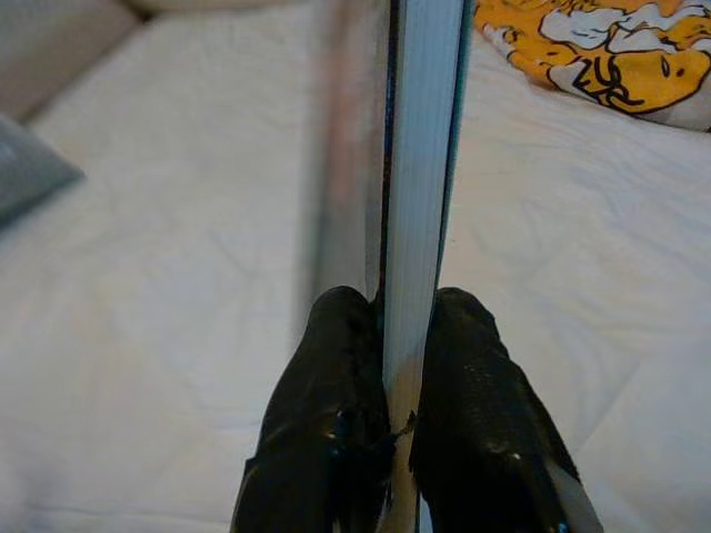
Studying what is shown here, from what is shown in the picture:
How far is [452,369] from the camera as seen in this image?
0.067 m

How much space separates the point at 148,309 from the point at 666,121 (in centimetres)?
57.2

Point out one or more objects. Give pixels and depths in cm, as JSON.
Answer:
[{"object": "book", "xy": [422, 167], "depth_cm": 6.6}, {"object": "blanket", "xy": [600, 54], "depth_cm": 55.5}]

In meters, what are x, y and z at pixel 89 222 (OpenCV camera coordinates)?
(-0.277, -0.042, 0.474)

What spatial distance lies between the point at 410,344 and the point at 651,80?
0.598 meters

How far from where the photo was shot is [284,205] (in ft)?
1.519

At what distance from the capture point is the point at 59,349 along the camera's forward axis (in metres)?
0.355

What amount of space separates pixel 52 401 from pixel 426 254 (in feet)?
1.164

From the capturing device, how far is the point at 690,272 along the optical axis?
35.6 centimetres

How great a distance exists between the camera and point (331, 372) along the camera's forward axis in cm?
6.5

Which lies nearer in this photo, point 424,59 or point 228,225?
point 424,59

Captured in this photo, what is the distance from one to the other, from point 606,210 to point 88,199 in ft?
1.759

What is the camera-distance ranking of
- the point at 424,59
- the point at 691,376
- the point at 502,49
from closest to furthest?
the point at 424,59 → the point at 691,376 → the point at 502,49

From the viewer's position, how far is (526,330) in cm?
33.2

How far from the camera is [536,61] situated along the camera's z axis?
0.627 meters

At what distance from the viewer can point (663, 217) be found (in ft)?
1.324

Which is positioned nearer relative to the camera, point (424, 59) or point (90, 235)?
point (424, 59)

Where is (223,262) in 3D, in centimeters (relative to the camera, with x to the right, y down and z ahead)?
(-11.8, 0.0, 41.0)
